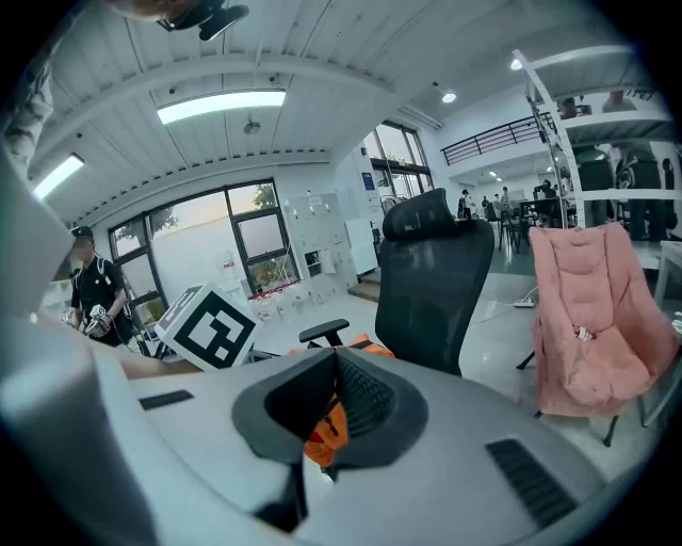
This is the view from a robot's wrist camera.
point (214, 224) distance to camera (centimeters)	248.1
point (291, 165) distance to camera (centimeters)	281.9
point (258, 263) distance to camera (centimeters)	290.5
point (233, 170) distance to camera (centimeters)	223.3
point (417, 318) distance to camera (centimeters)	57.7
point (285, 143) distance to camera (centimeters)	231.0
